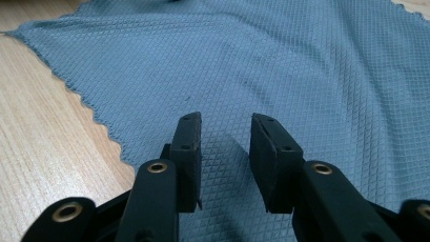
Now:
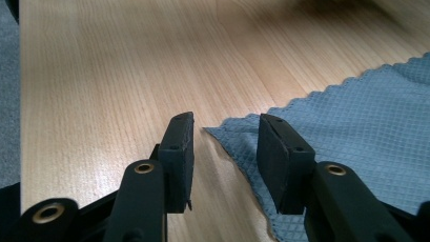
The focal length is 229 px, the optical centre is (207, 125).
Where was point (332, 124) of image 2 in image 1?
[118, 12]
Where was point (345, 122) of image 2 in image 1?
[128, 9]
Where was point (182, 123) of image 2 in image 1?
on the gripper
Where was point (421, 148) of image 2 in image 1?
[180, 14]
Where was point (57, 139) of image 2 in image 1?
out of view
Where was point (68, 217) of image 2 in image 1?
on the gripper
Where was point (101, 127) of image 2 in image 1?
out of view
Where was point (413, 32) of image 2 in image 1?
out of view
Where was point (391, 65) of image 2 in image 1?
out of view
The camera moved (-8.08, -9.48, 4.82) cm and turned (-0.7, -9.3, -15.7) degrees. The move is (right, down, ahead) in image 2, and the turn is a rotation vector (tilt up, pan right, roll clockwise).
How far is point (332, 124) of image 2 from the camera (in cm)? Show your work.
In image 1: (118, 12)
Lens distortion: small
Without the rotation = (118, 12) rotated by (0.7, 9.3, 15.7) degrees = (190, -2)
Shift in x = 190 - 332 = -142 px
Pixels from centre = 190 - 207 = -17 px
Depth = (focal length * move right - pixels from centre * move ahead) / shift = (229 * (-8.08) - (-17) * 4.82) / (-142) = (-1850.32 - (-81.94)) / (-142) = -1768.38 / (-142) = 12.5 cm
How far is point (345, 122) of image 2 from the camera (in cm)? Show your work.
In image 1: (128, 9)
Lens distortion: small
Without the rotation = (128, 9) rotated by (0.7, 9.3, 15.7) degrees = (200, -3)
Shift in x = 200 - 345 = -145 px
Pixels from centre = 200 - 207 = -7 px
Depth = (focal length * move right - pixels from centre * move ahead) / shift = (229 * (-8.08) - (-7) * 4.82) / (-145) = (-1850.32 - (-33.74)) / (-145) = -1816.58 / (-145) = 12.5 cm
